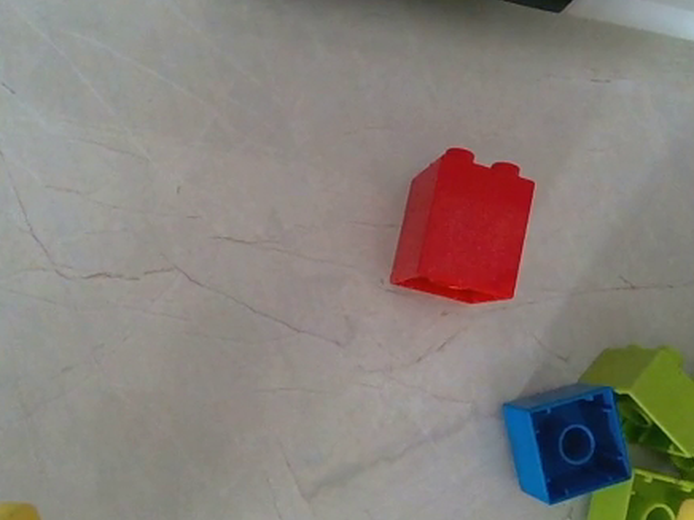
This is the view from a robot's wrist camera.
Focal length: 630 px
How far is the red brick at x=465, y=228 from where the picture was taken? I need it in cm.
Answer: Somewhere near 19.0 centimeters.
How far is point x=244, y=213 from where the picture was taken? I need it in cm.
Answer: Somewhere near 20.9 centimeters.
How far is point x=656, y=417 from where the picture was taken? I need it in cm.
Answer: Somewhere near 19.4 centimeters.
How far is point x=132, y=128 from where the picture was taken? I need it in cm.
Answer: Somewhere near 20.5 centimeters.
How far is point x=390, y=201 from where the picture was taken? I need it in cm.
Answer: Somewhere near 21.9 centimeters.
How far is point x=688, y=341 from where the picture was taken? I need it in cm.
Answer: Somewhere near 23.7 centimeters.
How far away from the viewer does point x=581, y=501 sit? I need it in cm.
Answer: Somewhere near 21.9 centimeters.
